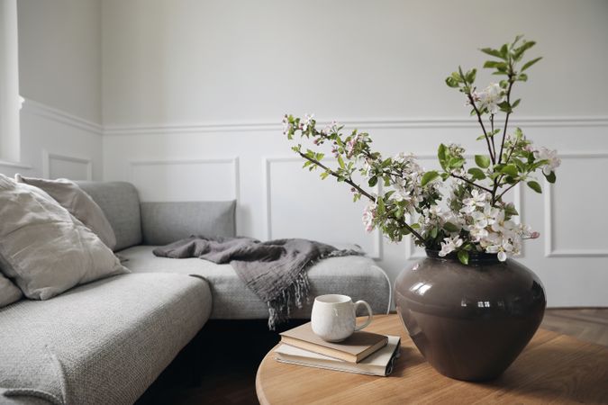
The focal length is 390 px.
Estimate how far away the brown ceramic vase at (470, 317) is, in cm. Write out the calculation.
Opposite edges: (395, 304), (546, 304)
True span ~ 24.2 cm
Span in the image = 546 - 395 = 151 px
Distance from the camera = focal length * true span / span in the image = 390 * 24.2 / 151 = 62.5 cm
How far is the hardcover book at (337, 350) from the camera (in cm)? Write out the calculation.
Opposite edges: (280, 333), (381, 348)
True span ~ 19.1 cm
Span in the image = sqrt((381 - 280)**2 + (348 - 333)**2) = 102 px
Distance from the camera = focal length * true span / span in the image = 390 * 19.1 / 102 = 73.0 cm
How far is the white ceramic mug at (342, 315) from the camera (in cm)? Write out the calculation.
Opposite edges: (310, 317), (372, 317)
True span ~ 11.6 cm
Span in the image = 372 - 310 = 62 px
Distance from the camera = focal length * true span / span in the image = 390 * 11.6 / 62 = 73.0 cm
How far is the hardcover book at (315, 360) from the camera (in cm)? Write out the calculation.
Opposite edges: (276, 359), (399, 350)
True span ~ 22.2 cm
Span in the image = sqrt((399 - 276)**2 + (359 - 350)**2) = 123 px
Distance from the camera = focal length * true span / span in the image = 390 * 22.2 / 123 = 70.4 cm
